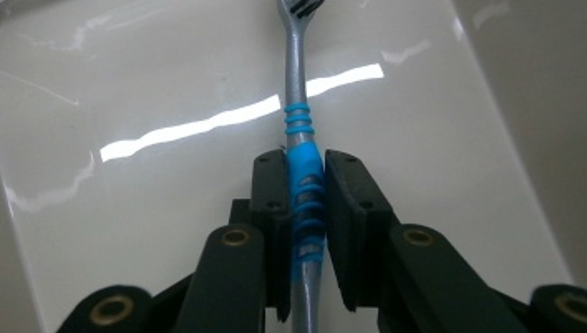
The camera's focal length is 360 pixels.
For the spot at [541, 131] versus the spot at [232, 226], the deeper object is the spot at [541, 131].
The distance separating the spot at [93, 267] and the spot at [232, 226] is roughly 7.9 centimetres.
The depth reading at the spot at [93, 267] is 12.2 centimetres.
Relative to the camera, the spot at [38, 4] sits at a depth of 12.6 centimetres.
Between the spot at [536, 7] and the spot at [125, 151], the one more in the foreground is the spot at [536, 7].
